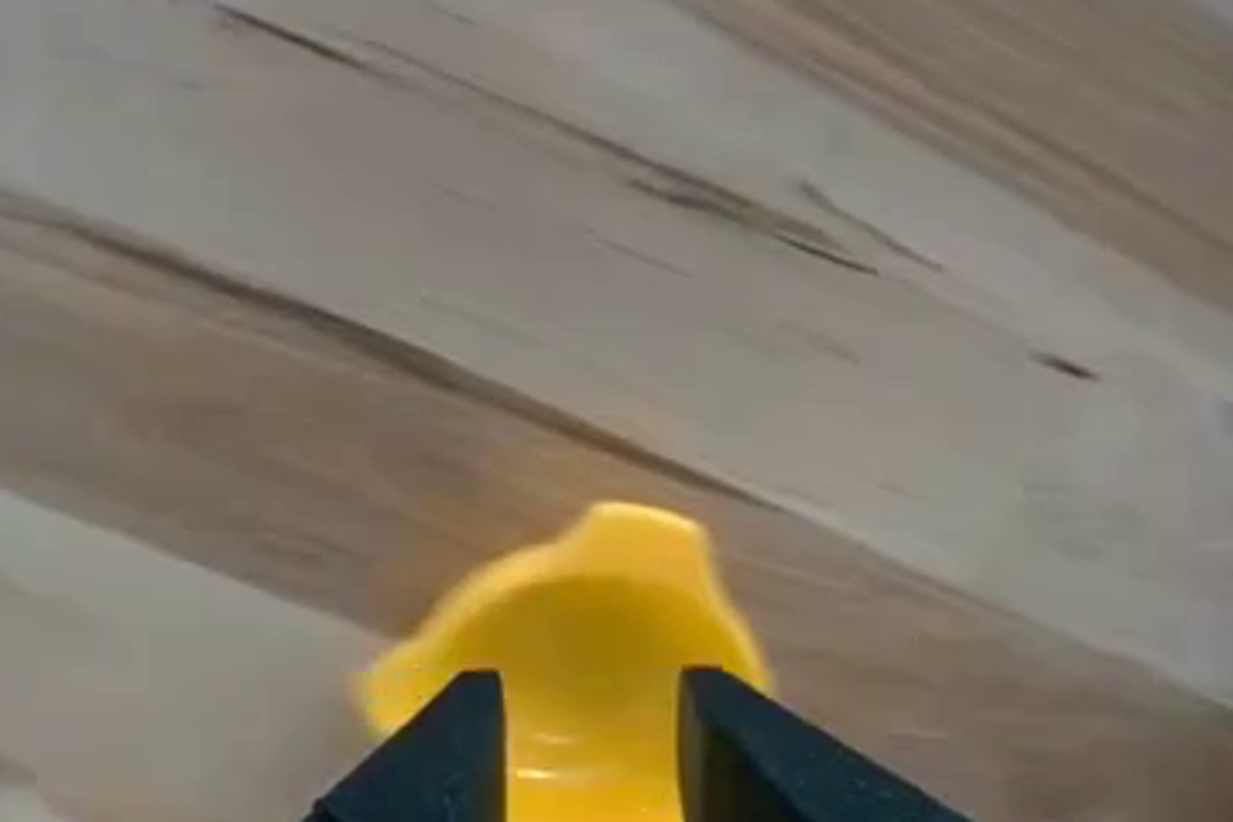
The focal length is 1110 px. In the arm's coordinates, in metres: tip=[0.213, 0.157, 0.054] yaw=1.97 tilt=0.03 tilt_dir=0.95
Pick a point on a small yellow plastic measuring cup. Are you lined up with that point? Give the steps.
Small yellow plastic measuring cup: pixel (594, 611)
Spot straight below the gripper: (559, 471)
Offset right in the image ~ 0.004 m
Offset up in the image ~ -0.015 m
Image right, in the arm's axes = (cos(yaw), sin(yaw)) = (cos(1.97), sin(1.97)) = (-0.389, 0.921)
Image up, in the arm's axes = (-sin(yaw), cos(yaw)) = (-0.921, -0.389)
Move = offset right * image right + offset up * image up = 0.004 * (-0.389, 0.921) + (-0.015) * (-0.921, -0.389) = (0.012, 0.010) m
Goal = tip + move = (0.213, 0.157) + (0.012, 0.010) = (0.225, 0.167) m
Distance to move = sqrt(0.012**2 + 0.010**2) = 0.016 m
Lined up (within 0.02 m)? 0.016 < 0.02, so yes
